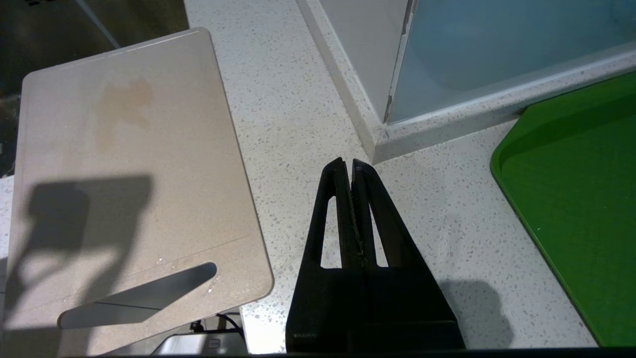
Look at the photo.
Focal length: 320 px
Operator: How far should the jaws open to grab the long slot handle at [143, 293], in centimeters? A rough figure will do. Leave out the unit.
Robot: 3
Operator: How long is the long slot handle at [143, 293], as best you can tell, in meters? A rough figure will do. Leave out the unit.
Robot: 0.13
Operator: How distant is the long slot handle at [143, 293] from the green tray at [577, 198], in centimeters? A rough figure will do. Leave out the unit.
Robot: 43
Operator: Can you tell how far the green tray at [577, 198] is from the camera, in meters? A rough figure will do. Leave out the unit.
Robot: 0.32
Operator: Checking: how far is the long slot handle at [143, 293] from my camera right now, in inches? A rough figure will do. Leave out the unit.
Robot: 12
